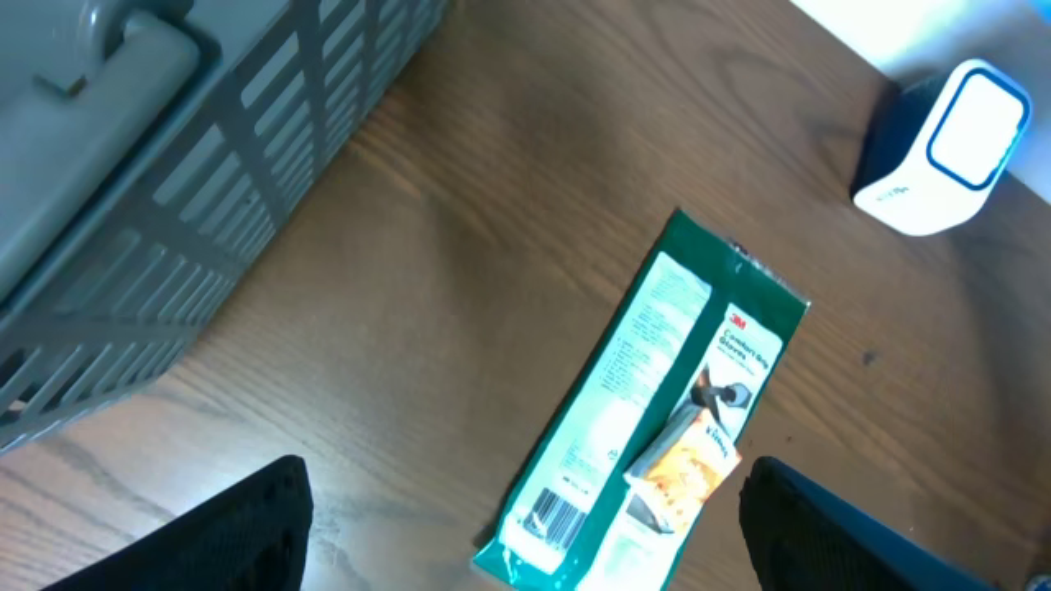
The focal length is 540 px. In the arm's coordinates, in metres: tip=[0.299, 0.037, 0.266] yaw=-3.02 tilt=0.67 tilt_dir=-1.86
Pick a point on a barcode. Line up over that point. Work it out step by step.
Barcode: at (552, 524)
Where the gripper would land: (403, 403)
Gap right in the image: about 0.101 m
Gap up in the image: about -0.080 m
Image right, in the arm's axes = (cos(yaw), sin(yaw)) = (cos(-3.02), sin(-3.02)) = (-0.993, -0.121)
Image up, in the arm's axes = (-sin(yaw), cos(yaw)) = (0.121, -0.993)
Move = gap right * image right + gap up * image up = 0.101 * (-0.993, -0.121) + (-0.080) * (0.121, -0.993) = (-0.110, 0.067) m
Goal = tip + move = (0.299, 0.037) + (-0.110, 0.067) = (0.189, 0.104) m
Distance to move = sqrt((-0.110)^2 + 0.067^2) = 0.129 m
Lined up already (within 0.02 m)? 0.129 >= 0.02, so no
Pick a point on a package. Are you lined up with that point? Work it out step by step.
Package: at (687, 352)
Where the gripper would land: (403, 403)
Gap right in the image: about 0.207 m
Gap up in the image: about 0.038 m
Image right, in the arm's axes = (cos(yaw), sin(yaw)) = (cos(-3.02), sin(-3.02)) = (-0.993, -0.121)
Image up, in the arm's axes = (-sin(yaw), cos(yaw)) = (0.121, -0.993)
Move = gap right * image right + gap up * image up = 0.207 * (-0.993, -0.121) + 0.038 * (0.121, -0.993) = (-0.201, -0.063) m
Goal = tip + move = (0.299, 0.037) + (-0.201, -0.063) = (0.098, -0.026) m
Distance to move = sqrt((-0.201)^2 + (-0.063)^2) = 0.211 m
Lined up (within 0.02 m)? 0.211 >= 0.02, so no
